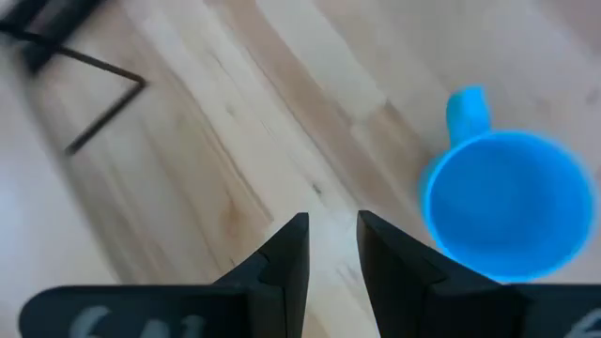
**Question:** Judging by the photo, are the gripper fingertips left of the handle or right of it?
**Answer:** left

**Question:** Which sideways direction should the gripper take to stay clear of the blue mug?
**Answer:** left

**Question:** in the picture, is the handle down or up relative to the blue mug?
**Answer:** up

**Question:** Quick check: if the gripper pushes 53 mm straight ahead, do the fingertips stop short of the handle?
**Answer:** yes

